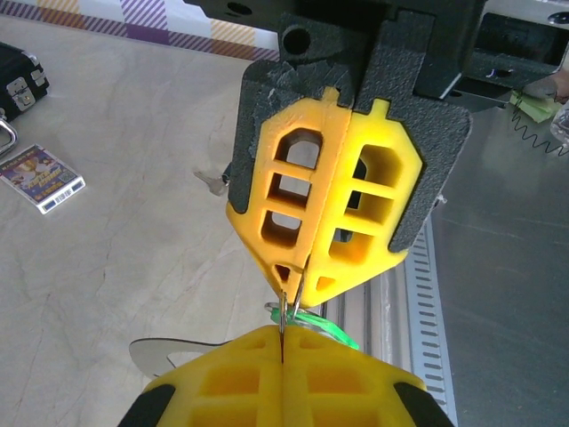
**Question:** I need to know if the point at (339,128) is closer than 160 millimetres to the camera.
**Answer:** Yes

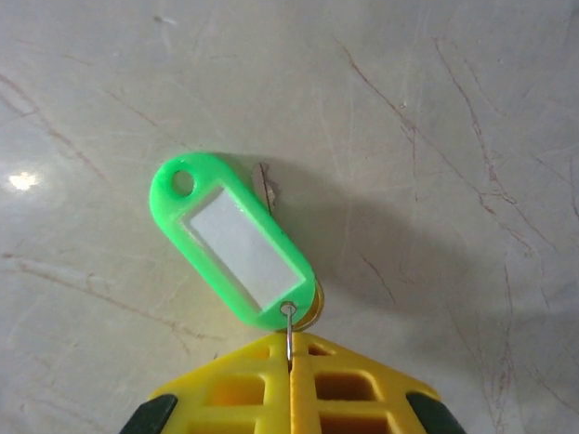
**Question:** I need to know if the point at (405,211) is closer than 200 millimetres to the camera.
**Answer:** Yes

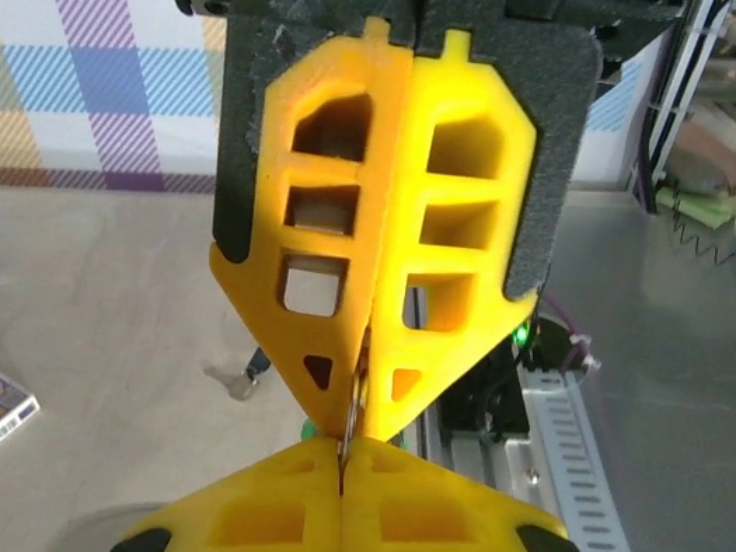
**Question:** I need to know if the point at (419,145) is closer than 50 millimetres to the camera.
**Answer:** No

